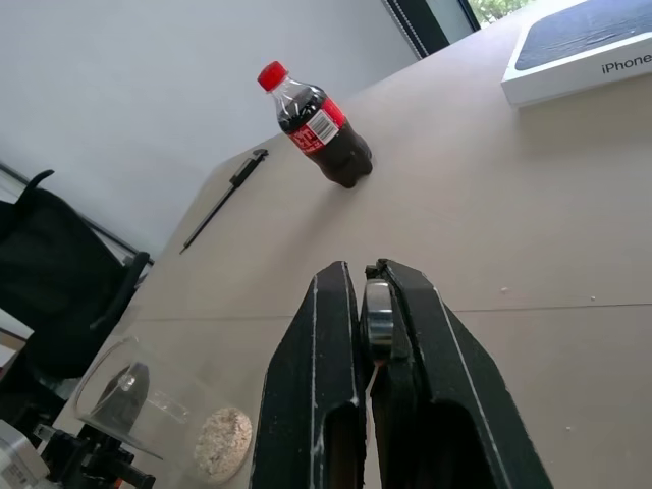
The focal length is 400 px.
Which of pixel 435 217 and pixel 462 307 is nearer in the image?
pixel 462 307

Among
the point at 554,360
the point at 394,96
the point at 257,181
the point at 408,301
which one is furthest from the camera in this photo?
the point at 257,181

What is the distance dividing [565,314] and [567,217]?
0.068m

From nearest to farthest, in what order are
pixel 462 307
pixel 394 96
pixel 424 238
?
1. pixel 462 307
2. pixel 424 238
3. pixel 394 96

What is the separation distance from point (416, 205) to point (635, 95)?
17.0 cm

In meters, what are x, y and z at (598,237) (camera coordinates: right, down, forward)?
(0.161, -0.004, 0.230)

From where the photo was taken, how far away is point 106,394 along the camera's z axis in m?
0.286

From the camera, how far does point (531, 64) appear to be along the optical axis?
1.045 feet

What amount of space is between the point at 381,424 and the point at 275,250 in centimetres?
41.9

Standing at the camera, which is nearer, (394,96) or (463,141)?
(463,141)

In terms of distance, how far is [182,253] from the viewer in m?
0.702

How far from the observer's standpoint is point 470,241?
11.48 inches

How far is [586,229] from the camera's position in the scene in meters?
0.238

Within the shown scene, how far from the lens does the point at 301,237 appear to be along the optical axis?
0.457 m

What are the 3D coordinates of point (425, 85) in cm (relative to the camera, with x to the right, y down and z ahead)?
(12.3, -18.8, 47.3)

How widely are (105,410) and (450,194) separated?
310 mm

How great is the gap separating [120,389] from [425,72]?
465 millimetres

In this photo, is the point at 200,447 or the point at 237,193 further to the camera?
the point at 237,193

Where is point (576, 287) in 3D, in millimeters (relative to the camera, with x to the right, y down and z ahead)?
(143, 24, 222)

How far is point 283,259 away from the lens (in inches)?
17.90

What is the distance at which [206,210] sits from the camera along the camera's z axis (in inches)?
29.37

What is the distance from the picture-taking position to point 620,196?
23.6 cm
